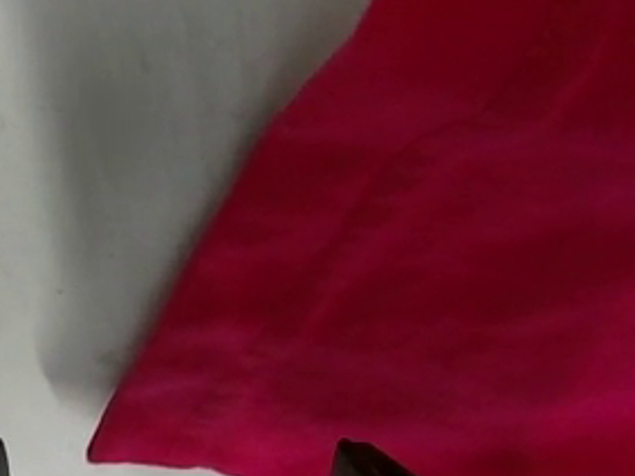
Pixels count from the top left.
Query: Report the depth value at pixel x=391, y=223. In cm, please. Tell me briefly.
Result: I'd estimate 11.5 cm.
Query: Report the depth value at pixel x=355, y=373. In cm, please. Tell me briefly.
Result: I'd estimate 14.0 cm.
Query: Report the depth value at pixel x=292, y=427. In cm, please. Tell me briefly.
Result: I'd estimate 15.5 cm.
Query: Report the depth value at pixel x=503, y=122. In cm, please. Tell me briefly.
Result: I'd estimate 10.1 cm.
Query: Report the depth value at pixel x=519, y=185. In cm, please. Tell me briefly.
Result: I'd estimate 10.8 cm.
Query: Report the depth value at pixel x=360, y=57. In cm, please. Tell me briefly.
Result: I'd estimate 9.6 cm.
